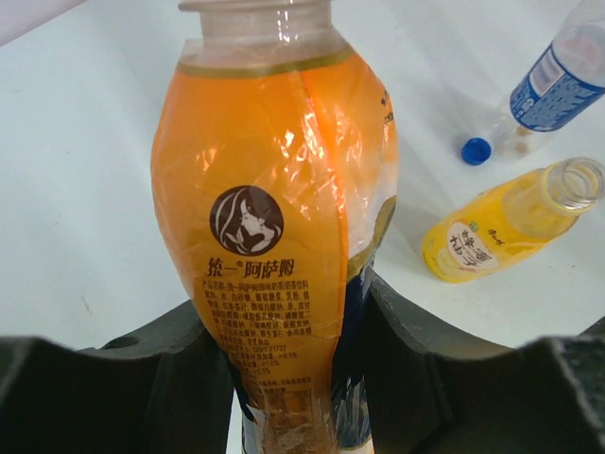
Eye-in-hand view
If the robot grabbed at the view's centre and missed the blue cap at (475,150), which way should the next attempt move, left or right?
right

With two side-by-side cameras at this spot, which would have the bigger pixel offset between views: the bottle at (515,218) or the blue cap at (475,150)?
the bottle

